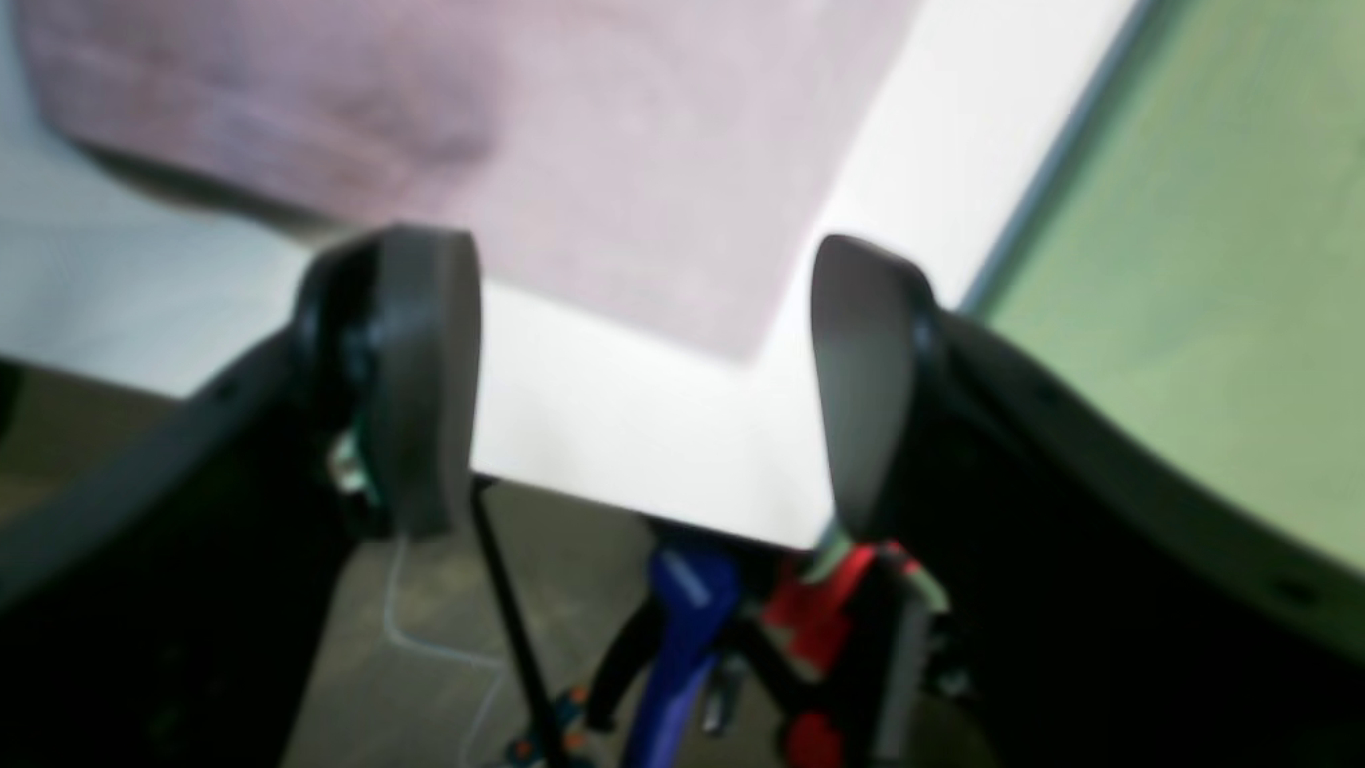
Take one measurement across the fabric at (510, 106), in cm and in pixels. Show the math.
Real span ≈ 17.7 cm
Edge pixels: (39, 106), (866, 106)
Apparent span = 866 - 39 = 827 px
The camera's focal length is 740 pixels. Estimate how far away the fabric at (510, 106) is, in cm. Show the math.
Depth = focal length × real span / apparent span = 740 × 17.7 / 827 = 15.8 cm
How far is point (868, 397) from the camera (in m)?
0.092
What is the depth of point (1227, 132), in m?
0.248
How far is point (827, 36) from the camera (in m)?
0.180
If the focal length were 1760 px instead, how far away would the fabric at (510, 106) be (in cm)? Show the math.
Depth = focal length × real span / apparent span = 1760 × 17.7 / 827 = 37.7 cm
